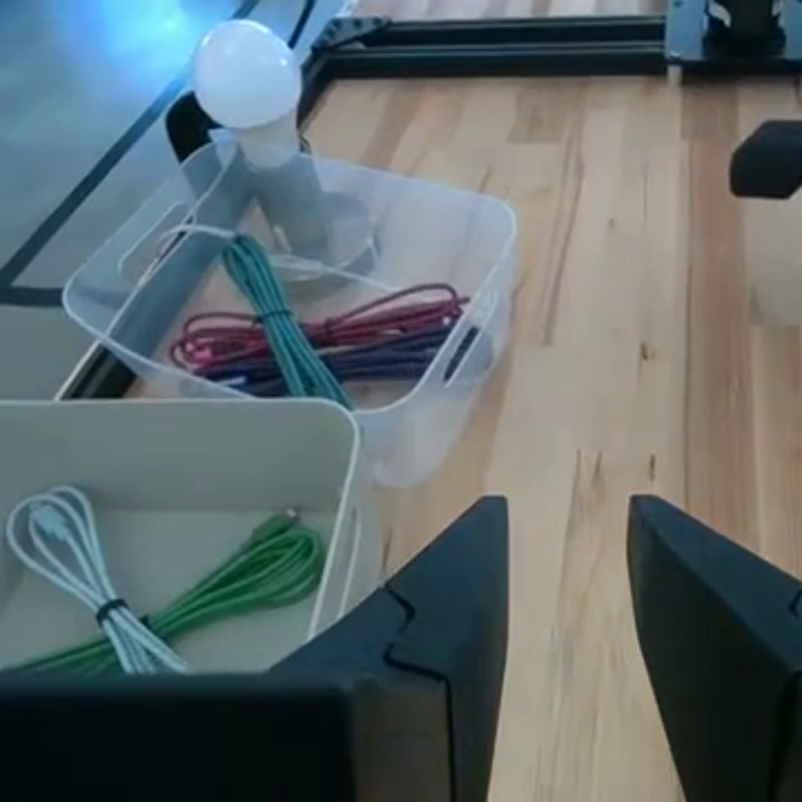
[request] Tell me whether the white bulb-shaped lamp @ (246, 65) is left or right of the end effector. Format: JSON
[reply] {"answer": "left"}
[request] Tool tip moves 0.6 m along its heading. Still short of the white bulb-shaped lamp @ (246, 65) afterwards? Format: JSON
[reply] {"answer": false}
